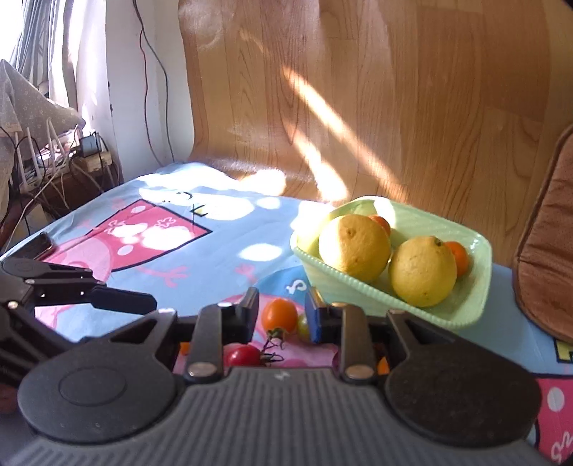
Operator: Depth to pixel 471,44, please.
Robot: About 19.6 centimetres.
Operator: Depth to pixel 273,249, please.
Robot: About 31.2 centimetres.
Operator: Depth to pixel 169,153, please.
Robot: About 67.9 centimetres.
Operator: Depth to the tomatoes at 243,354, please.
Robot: About 16.6 centimetres.
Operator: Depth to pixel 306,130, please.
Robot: About 42.9 centimetres.
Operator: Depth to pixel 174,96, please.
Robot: About 59.2 centimetres.
